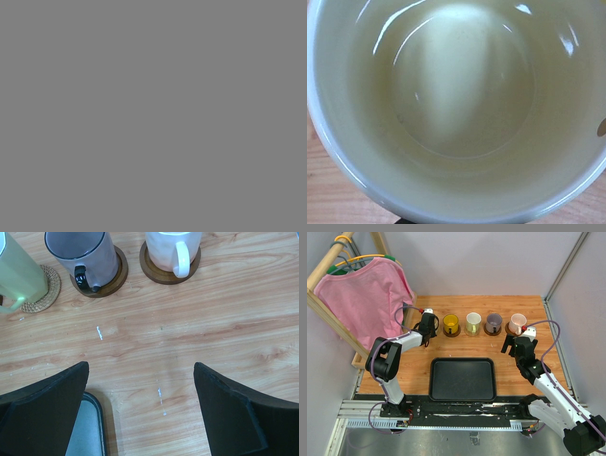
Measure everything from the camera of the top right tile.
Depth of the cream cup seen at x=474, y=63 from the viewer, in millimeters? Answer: 136 millimeters
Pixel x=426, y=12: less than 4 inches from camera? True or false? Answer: False
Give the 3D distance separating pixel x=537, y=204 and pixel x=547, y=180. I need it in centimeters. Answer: 1.1 centimeters
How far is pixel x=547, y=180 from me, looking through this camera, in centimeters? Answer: 9.8 centimeters
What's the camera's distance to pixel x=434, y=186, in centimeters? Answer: 10.8 centimeters
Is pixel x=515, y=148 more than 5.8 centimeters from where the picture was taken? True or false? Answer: True
